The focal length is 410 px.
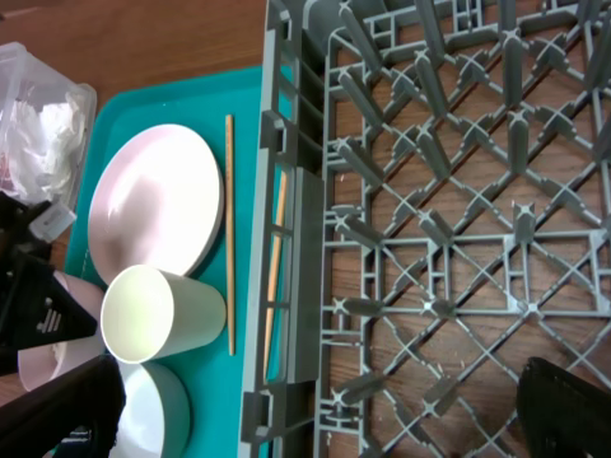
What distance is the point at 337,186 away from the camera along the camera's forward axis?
1.191 feet

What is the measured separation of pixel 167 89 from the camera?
0.487m

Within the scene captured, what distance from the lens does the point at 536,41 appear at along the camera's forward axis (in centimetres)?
29.2

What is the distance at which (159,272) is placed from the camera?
1.091 ft

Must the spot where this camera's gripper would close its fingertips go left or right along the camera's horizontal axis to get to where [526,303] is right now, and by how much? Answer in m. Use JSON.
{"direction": "right", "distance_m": 0.146}

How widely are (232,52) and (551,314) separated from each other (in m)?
0.409

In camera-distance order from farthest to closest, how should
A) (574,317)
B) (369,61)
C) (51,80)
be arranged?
(51,80) → (369,61) → (574,317)

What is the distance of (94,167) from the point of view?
0.519 metres

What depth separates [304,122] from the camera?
353mm

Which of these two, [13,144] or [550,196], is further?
[13,144]

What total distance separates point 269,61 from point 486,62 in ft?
0.559

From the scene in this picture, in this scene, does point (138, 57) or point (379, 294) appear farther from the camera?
point (138, 57)

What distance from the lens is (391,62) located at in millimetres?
364

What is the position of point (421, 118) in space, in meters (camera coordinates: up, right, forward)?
(0.092, 0.097, 0.341)

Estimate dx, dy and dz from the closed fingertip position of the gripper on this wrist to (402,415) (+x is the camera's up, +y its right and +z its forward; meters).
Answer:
(-0.099, 0.067, 0.198)

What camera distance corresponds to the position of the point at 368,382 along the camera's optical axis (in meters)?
0.286

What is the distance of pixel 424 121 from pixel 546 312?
6.79 inches

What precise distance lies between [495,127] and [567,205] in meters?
0.078

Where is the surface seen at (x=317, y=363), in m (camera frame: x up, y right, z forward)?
(-0.104, 0.010, 0.320)

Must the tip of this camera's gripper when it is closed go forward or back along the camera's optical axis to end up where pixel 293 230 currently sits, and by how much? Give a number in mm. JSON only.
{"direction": "forward", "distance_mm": 217}

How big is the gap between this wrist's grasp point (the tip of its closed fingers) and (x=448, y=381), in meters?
0.218

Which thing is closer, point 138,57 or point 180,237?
point 180,237

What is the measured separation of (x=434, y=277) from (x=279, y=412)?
0.145 m

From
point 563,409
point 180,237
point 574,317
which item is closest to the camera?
point 563,409

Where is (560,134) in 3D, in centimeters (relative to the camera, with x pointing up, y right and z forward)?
(6.8, 18.3, 28.8)

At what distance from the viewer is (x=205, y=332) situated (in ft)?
1.177

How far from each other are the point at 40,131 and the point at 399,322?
1.577ft
